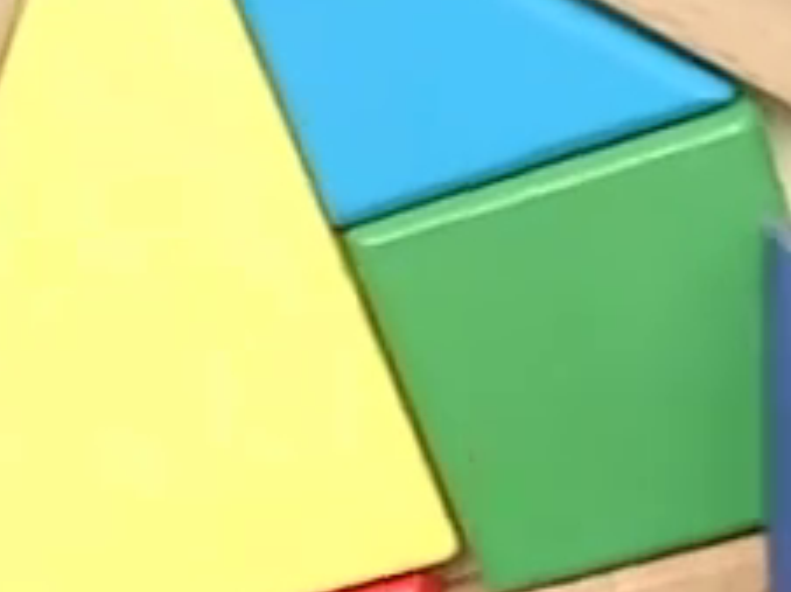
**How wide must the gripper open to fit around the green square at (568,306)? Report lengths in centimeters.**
3.0 centimeters

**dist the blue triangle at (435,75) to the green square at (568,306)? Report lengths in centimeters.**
2.1 centimeters

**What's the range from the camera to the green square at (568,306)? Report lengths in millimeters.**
131 millimeters

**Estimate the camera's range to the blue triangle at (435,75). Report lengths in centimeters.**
12.4 centimeters

